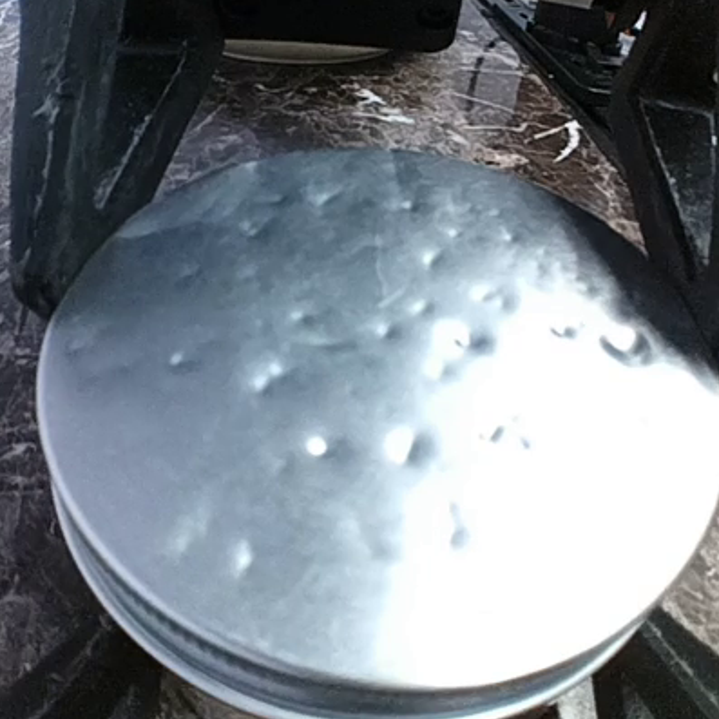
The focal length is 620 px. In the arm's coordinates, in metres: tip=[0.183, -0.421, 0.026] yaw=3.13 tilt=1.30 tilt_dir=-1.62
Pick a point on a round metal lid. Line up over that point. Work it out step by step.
Round metal lid: pixel (383, 422)
Going straight down, the gripper lands at: (376, 628)
Offset right in the image ≈ -0.005 m
Offset up in the image ≈ 0.001 m
Image right, in the arm's axes = (cos(yaw), sin(yaw)) = (cos(3.13), sin(3.13)) = (-1.000, 0.012)
Image up, in the arm's axes = (-sin(yaw), cos(yaw)) = (-0.012, -1.000)
Move = offset right · image right + offset up · image up = -0.005 · (-1.000, 0.012) + 0.001 · (-0.012, -1.000) = (0.005, -0.001) m
Target = tip + move = (0.183, -0.421) + (0.005, -0.001) = (0.188, -0.422) m
Distance to move = √(0.005² + (-0.001)²) = 0.005 m
Lined up before the move (within 0.02 m)? 0.005 < 0.02, so yes
